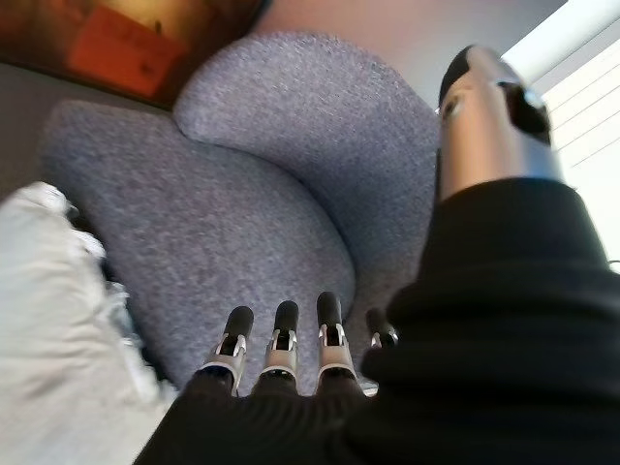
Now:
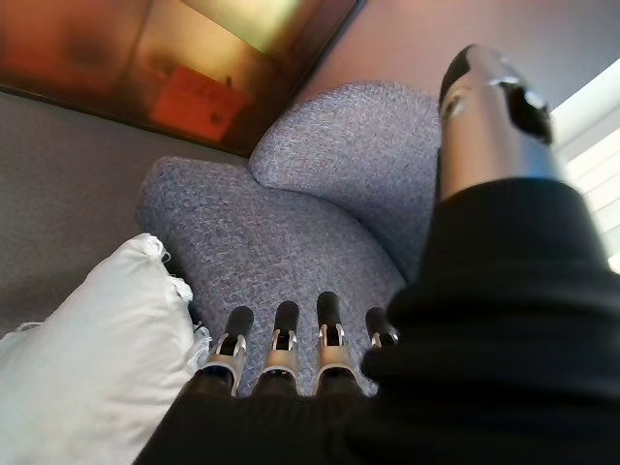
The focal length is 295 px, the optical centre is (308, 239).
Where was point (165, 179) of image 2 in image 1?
[66, 124]
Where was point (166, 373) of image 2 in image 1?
[68, 326]
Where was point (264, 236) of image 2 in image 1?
[188, 190]
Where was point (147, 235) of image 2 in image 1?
[44, 185]
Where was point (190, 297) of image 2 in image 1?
[101, 253]
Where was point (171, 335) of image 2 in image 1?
[75, 290]
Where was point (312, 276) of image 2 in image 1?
[242, 232]
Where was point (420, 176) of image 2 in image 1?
[357, 136]
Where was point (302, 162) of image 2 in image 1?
[233, 114]
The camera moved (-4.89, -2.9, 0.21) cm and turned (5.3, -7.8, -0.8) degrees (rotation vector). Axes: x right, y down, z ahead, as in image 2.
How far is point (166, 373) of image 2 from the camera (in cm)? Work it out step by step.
In image 1: (68, 326)
Lens distortion: small
Without the rotation = (68, 326) rotated by (-5.3, 7.8, 0.8) degrees = (121, 344)
Parallax in x = 121 - 166 = -45 px
Pixels from centre = 121 - 308 = -187 px
Depth = (focal length × move right - pixels from centre × move ahead) / parallax = (295 × (-4.89) - (-187) × 0.21) / (-45) = (-1442.55 - (-39.27)) / (-45) = -1403.28 / (-45) = 31.2 cm
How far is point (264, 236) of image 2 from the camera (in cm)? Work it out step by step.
In image 1: (188, 190)
Lens distortion: small
Without the rotation = (188, 190) rotated by (-5.3, 7.8, 0.8) degrees = (234, 218)
Parallax in x = 234 - 264 = -30 px
Pixels from centre = 234 - 308 = -74 px
Depth = (focal length × move right - pixels from centre × move ahead) / parallax = (295 × (-4.89) - (-74) × 0.21) / (-30) = (-1442.55 - (-15.54)) / (-30) = -1427.01 / (-30) = 47.6 cm
